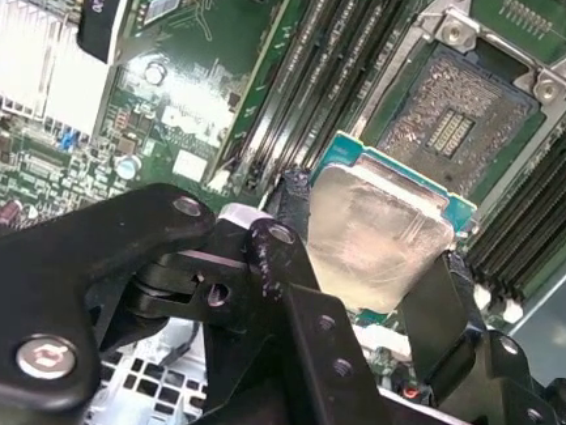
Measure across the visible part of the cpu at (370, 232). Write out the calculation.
Physical size ≈ 4.0 cm
Opposite edges: (309, 199), (428, 265)
Apparent size = sqrt((428 - 309)^2 + (265 - 199)^2) = 136 px
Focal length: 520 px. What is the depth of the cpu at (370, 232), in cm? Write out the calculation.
Distance = focal length * physical size / apparent size = 520 * 4.0 / 136 = 15.3 cm
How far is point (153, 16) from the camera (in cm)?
15.1
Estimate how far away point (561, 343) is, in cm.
24.6
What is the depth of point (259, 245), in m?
0.107
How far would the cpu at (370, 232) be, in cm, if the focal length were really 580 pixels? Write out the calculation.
Distance = focal length * physical size / apparent size = 580 * 4.0 / 136 = 17.1 cm
